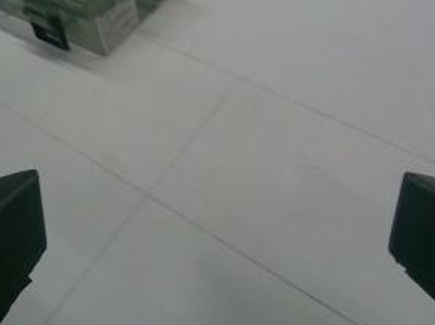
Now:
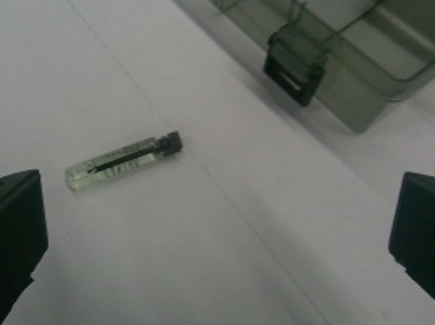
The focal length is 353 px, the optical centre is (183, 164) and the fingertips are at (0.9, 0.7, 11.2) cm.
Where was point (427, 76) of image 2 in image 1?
[109, 0]
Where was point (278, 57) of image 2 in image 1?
[34, 21]
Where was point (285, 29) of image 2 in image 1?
[28, 1]
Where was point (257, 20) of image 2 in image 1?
[15, 3]
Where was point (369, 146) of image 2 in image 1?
[115, 62]
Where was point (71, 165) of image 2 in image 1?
out of view
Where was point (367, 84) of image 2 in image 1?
[77, 15]
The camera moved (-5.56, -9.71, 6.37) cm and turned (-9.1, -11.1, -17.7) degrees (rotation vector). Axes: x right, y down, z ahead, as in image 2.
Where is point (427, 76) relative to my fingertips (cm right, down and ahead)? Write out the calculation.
Match in image 1: (109, 0)
Lens distortion: small
Corrected for the turn = (109, 0) rotated by (9.1, 11.1, 17.7) degrees = (241, -78)
Disparity in x = 241 - 427 = -186 px
Pixels from centre = 241 - 183 = 58 px
Depth = (focal length * move right - pixels from centre * move ahead) / disparity = (353 * (-5.56) - 58 * 6.37) / (-186) = (-1962.68 - 369.46) / (-186) = -2332.14 / (-186) = 12.5 cm
Right of the camera = (x - centre x) * depth / focal length = (427 - 183) * 12.5 / 353 = 8.6 cm
Down from the camera = (y - centre y) * depth / focal length = (76 - 164) * 12.5 / 353 = -3.1 cm
Offset = (right, down, depth) - fingertips = (8.6, -3.1, 12.5) - (0.9, 0.7, 11.2) = (7.7, -3.8, 1.3) cm
Between the fingers? no
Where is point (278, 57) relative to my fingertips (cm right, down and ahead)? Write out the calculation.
Match in image 1: (34, 21)
Lens distortion: small
Corrected for the turn = (34, 21) rotated by (9.1, 11.1, 17.7) degrees = (159, -70)
Disparity in y = -70 - 57 = -127 px
Pixels from centre = -70 - 164 = -234 px
Depth = (focal length * move down - pixels from centre * move ahead) / disparity = (353 * (-9.71) - (-234) * 6.37) / (-127) = (-3427.63 - (-1490.58)) / (-127) = -1937.05 / (-127) = 15.3 cm
Right of the camera = (x - centre x) * depth / focal length = (278 - 183) * 15.3 / 353 = 4.1 cm
Down from the camera = (y - centre y) * depth / focal length = (57 - 164) * 15.3 / 353 = -4.6 cm
Offset = (right, down, depth) - fingertips = (4.1, -4.6, 15.3) - (0.9, 0.7, 11.2) = (3.2, -5.3, 4.1) cm
Between the fingers? no
